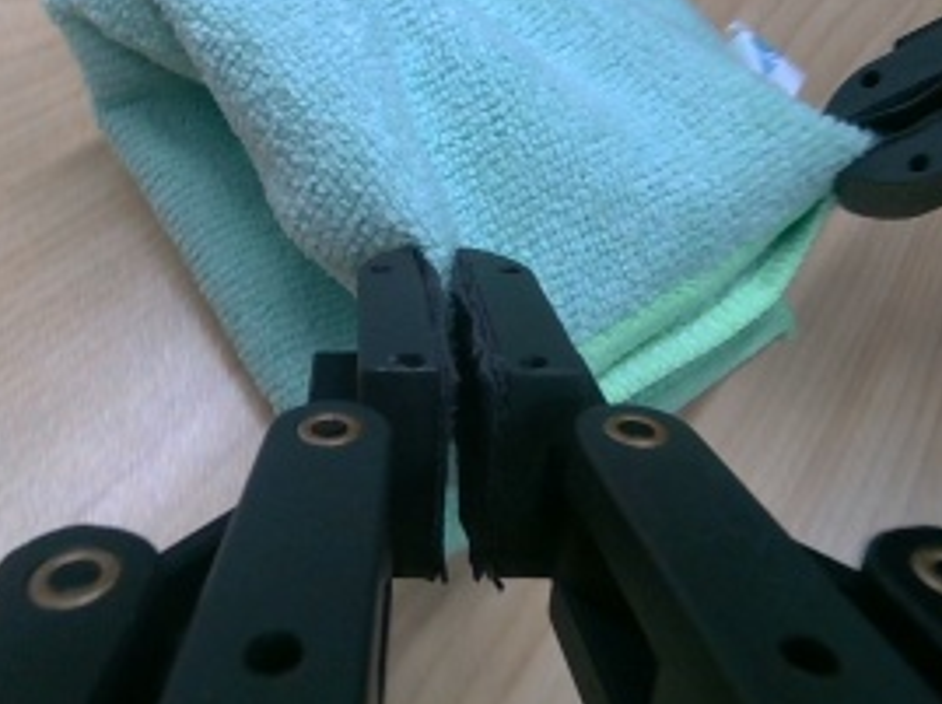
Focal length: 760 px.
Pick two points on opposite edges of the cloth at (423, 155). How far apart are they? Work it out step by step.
True size ≈ 13.4 cm
Edge pixels: (125, 158), (861, 152)
Size in the image = sqrt((861 - 125)^2 + (158 - 152)^2) = 736 px
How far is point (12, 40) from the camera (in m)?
0.17
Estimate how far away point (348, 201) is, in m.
0.11
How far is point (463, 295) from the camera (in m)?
0.10
